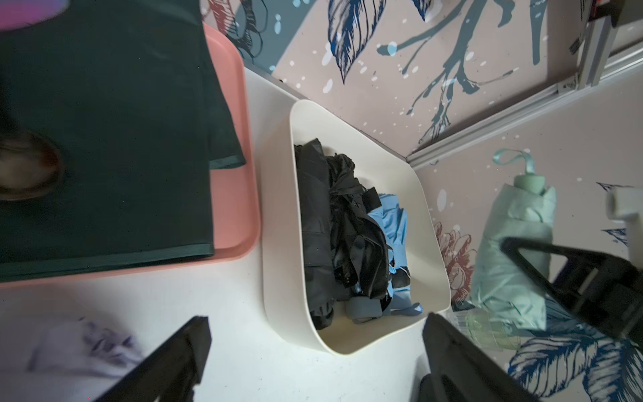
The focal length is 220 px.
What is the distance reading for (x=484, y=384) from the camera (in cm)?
6.3

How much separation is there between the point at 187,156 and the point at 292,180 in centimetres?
9.9

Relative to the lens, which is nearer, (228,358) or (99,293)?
(99,293)

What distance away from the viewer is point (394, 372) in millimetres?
347

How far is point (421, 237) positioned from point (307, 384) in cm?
33.7

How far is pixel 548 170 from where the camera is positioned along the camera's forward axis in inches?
21.98

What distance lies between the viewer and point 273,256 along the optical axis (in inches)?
8.57

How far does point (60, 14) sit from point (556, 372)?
95.9 centimetres

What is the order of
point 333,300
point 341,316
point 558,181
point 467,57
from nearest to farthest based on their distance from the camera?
point 333,300
point 341,316
point 467,57
point 558,181

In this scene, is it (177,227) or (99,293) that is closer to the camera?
(99,293)

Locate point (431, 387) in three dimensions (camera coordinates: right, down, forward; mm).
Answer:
(187, 293, 369)

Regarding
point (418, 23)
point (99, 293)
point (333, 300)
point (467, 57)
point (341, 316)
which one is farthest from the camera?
point (467, 57)

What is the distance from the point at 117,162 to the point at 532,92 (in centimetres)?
88.7

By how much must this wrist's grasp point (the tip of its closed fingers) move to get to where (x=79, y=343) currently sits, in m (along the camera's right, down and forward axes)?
(-0.115, 0.016, 0.013)

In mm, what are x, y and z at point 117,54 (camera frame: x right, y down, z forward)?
(-174, -116, 196)

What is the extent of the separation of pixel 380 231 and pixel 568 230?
576mm

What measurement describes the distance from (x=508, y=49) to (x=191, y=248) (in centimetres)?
66.1

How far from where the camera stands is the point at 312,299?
0.665 feet

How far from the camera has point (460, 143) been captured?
2.268 feet

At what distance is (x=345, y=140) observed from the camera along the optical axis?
34.9 cm

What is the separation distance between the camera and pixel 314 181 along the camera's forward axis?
0.792 feet

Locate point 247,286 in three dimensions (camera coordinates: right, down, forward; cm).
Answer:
(-7.0, 8.4, 22.4)

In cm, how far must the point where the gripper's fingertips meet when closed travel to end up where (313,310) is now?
11.7

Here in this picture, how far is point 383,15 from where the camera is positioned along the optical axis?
0.364 meters

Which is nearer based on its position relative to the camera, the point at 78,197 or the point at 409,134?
the point at 78,197

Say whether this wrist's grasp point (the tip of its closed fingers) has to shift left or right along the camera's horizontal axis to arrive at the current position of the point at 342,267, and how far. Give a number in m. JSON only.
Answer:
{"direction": "right", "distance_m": 0.029}

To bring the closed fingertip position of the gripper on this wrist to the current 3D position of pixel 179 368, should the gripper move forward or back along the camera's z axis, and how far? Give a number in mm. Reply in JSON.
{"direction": "back", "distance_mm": 19}
